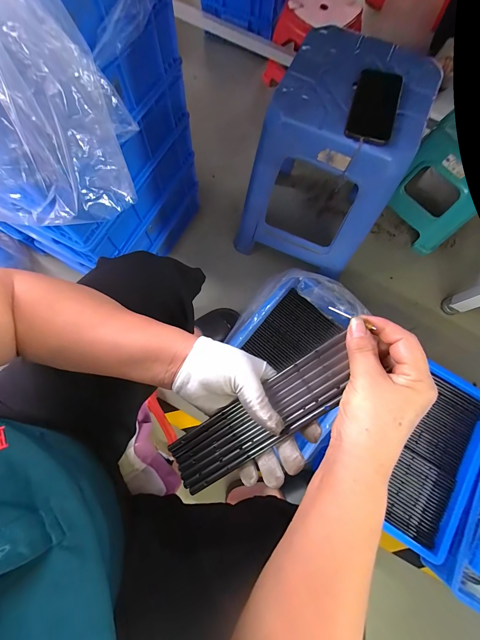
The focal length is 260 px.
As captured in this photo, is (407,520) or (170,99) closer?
(170,99)

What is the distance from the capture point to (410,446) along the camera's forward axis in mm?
677

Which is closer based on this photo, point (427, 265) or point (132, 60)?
point (132, 60)

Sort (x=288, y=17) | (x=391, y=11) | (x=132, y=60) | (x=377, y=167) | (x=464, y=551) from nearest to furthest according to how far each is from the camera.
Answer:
(x=132, y=60) → (x=377, y=167) → (x=464, y=551) → (x=288, y=17) → (x=391, y=11)

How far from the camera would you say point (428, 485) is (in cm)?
64.5

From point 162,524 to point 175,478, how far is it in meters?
0.157

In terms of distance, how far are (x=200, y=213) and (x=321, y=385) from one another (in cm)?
88.1

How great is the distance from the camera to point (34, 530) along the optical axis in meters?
0.164

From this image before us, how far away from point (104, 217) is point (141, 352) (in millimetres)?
175

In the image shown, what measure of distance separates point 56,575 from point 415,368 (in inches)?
11.36

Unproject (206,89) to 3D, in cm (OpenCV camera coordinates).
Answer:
(-12.9, -88.2, 101.5)

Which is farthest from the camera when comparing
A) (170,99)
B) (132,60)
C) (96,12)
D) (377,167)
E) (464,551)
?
(464,551)

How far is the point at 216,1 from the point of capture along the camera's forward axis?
880mm

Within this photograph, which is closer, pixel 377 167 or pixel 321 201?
pixel 377 167

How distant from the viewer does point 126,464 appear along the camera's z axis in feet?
1.523

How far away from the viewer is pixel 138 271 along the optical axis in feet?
1.214

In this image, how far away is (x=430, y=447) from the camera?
2.211ft

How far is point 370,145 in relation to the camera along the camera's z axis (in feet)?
1.446

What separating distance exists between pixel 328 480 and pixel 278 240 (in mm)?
634

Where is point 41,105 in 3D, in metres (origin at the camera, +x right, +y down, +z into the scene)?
(-0.198, -0.214, 0.264)

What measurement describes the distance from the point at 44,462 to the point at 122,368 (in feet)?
0.308

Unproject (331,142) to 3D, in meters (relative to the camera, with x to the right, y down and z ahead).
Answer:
(0.157, -0.303, 0.453)

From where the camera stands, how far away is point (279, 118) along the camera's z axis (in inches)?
17.86
